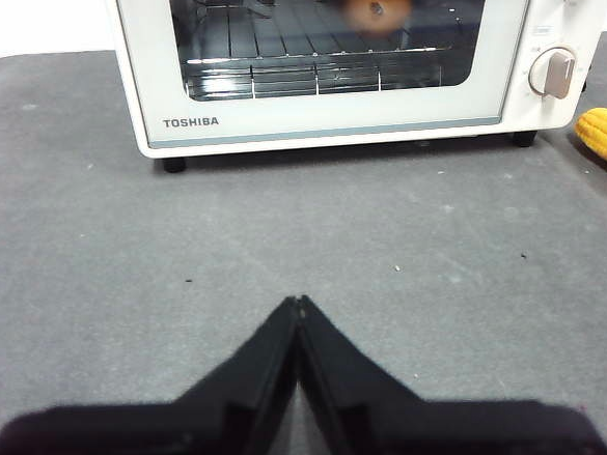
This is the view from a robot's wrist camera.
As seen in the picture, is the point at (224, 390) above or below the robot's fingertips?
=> In the picture, the point at (224, 390) is below the robot's fingertips.
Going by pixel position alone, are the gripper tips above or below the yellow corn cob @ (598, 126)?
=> The gripper tips appear below the yellow corn cob @ (598, 126) in the image.
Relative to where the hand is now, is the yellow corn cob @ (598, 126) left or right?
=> It's right for the yellow corn cob @ (598, 126).
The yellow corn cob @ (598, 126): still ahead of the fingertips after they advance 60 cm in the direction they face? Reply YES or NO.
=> NO.
